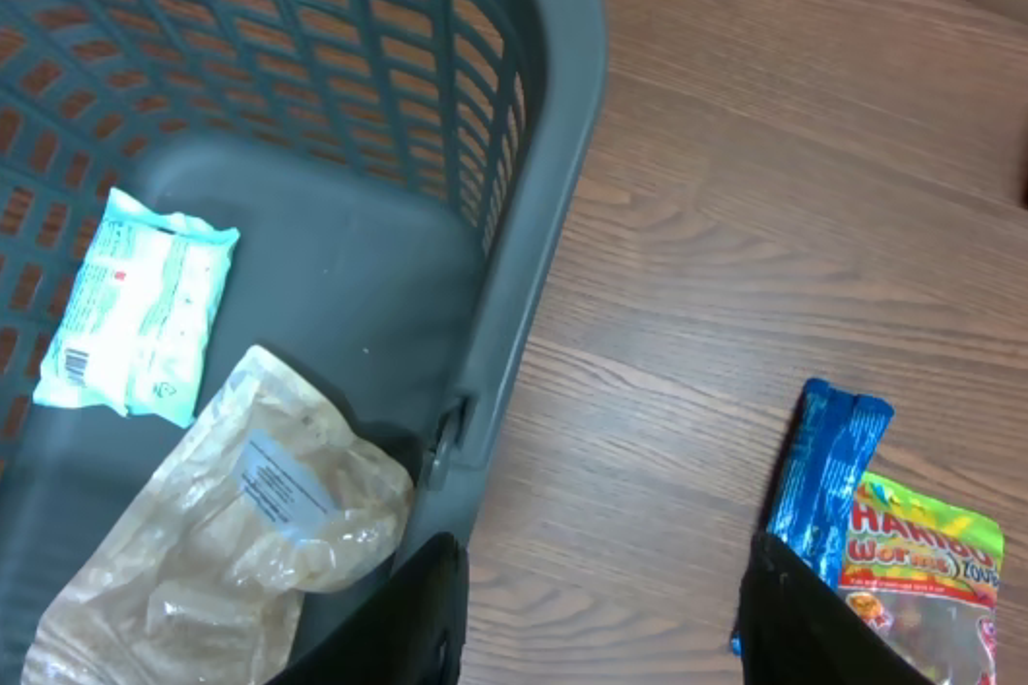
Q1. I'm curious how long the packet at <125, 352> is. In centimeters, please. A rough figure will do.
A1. 12 cm or so.

